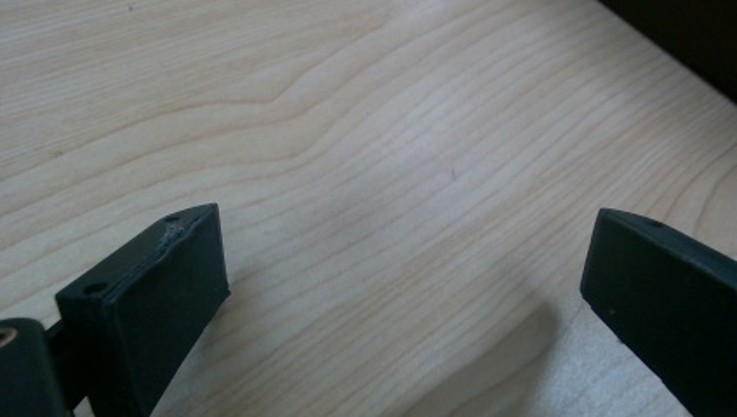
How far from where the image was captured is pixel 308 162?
11.9 cm

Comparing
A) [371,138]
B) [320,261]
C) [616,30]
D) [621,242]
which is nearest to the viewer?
[621,242]

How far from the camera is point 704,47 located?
0.471ft

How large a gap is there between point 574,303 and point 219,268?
0.09m

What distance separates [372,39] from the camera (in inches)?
5.79

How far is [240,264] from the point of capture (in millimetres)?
102

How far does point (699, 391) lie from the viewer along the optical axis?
0.06m

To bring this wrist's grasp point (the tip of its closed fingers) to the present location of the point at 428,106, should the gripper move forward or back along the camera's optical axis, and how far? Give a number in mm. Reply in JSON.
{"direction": "forward", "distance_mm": 19}

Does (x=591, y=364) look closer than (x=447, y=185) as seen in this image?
Yes

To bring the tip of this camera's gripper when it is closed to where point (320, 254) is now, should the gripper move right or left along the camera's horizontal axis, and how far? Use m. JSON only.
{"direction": "left", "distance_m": 0.023}

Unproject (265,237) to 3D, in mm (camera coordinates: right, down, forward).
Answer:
(-29, 8, 107)

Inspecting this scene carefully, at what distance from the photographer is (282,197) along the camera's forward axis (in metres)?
0.11

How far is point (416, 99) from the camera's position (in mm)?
134

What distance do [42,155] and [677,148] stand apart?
209 mm

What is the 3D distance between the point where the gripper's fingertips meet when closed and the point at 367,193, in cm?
1.6

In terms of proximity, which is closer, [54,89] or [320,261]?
[320,261]

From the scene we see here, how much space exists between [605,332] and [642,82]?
4.08 inches

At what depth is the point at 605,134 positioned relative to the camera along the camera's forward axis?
13.2cm

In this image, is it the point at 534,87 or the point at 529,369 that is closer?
the point at 529,369

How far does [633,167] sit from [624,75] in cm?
4.5

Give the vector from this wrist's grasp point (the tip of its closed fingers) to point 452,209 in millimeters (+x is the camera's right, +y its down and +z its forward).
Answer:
(16, -7, 1)

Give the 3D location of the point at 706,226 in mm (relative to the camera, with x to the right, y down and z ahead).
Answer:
(106, 6, 117)

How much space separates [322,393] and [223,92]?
0.332 feet

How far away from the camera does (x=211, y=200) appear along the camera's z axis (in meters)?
0.11

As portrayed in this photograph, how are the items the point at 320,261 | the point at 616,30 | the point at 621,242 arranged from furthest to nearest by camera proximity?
the point at 616,30 > the point at 320,261 > the point at 621,242

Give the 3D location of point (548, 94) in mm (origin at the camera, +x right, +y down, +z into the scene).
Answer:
(67, -42, 139)
